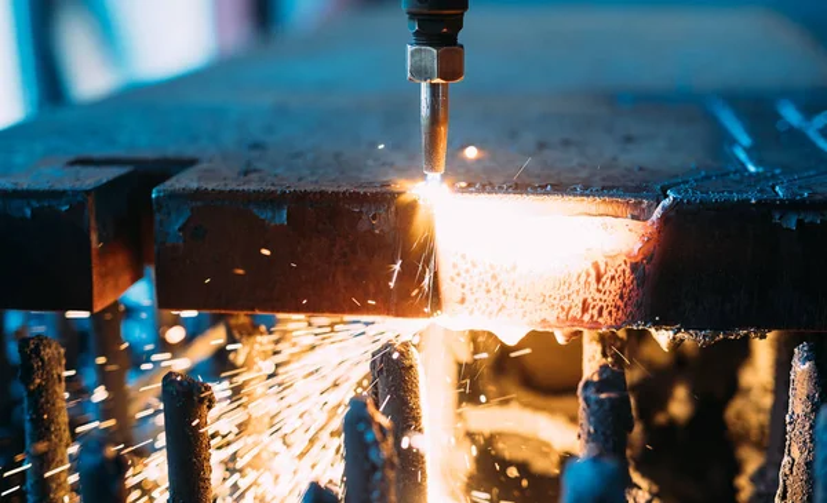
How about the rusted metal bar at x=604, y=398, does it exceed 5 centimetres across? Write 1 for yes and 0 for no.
0

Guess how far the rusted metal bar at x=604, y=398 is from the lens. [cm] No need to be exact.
68 centimetres.

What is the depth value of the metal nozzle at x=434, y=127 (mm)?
694 millimetres.

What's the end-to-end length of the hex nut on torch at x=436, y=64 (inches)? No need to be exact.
1 inch.

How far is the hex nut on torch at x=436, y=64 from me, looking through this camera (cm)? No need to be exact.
67 centimetres.

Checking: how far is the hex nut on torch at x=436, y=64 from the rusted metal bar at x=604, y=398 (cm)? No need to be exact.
20 centimetres.

